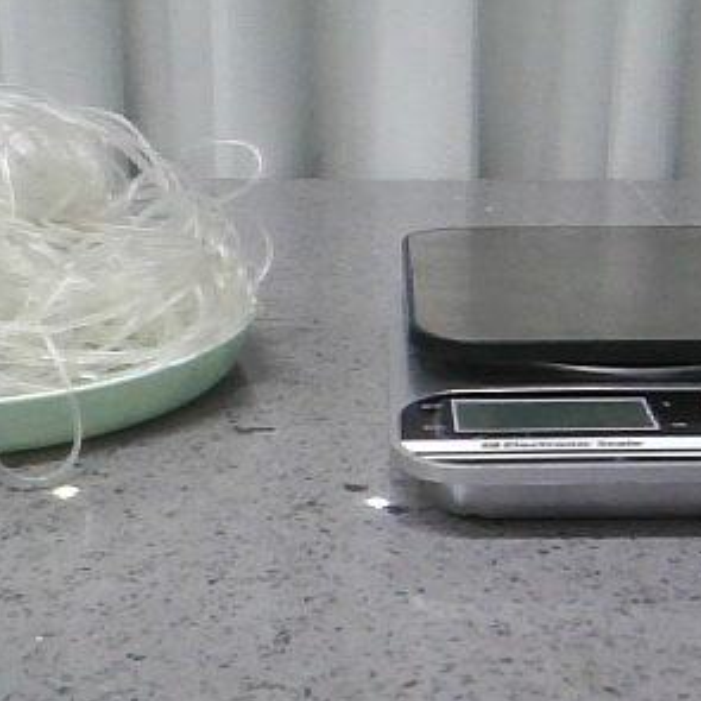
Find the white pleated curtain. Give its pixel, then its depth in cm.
(350, 48), 80.4 cm
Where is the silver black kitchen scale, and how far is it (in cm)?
(623, 374), 34.3 cm
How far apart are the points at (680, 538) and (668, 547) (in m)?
0.005
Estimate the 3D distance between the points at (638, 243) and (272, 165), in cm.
24.6
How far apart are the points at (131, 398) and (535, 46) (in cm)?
56.6
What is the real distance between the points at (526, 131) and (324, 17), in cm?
16.0
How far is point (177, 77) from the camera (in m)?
0.803
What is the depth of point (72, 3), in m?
0.732
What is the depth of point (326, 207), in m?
0.852
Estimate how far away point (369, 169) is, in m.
0.789
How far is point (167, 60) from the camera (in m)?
0.802
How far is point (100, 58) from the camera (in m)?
0.752
